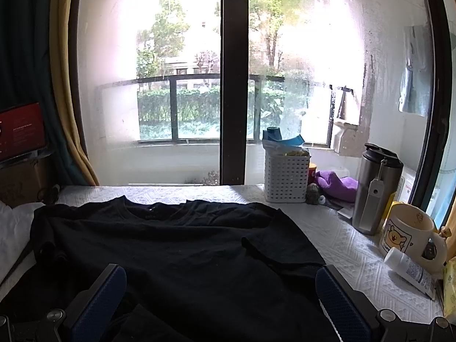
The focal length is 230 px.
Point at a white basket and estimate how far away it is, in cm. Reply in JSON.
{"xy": [285, 173], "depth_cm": 47.8}
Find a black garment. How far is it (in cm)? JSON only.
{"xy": [220, 330], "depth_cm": 21.8}
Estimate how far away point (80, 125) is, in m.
0.530
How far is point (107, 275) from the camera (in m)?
0.092
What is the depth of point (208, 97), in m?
0.590
